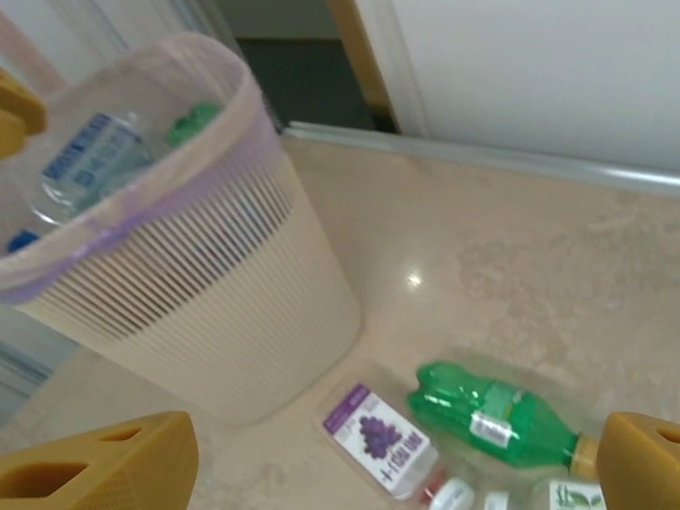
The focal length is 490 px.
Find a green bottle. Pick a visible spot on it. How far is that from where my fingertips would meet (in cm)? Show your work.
Where the fingertips would meet: pixel (396, 435), depth ≈ 9.4 cm
Green bottle: pixel (497, 417), depth ≈ 38.5 cm
Forward = object depth - fingertip depth = 38.5 - 9.4 = 29.1 cm
Right of the fingertips ≈ 8.2 cm
Down from the fingertips ≈ 9.1 cm
Straight-line distance = √(forward² + right² + down²) = √(29.1² + 8.2² + 9.1²) = 31.6 cm
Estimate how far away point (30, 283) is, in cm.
30.5
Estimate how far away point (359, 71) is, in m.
0.804
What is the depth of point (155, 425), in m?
0.083
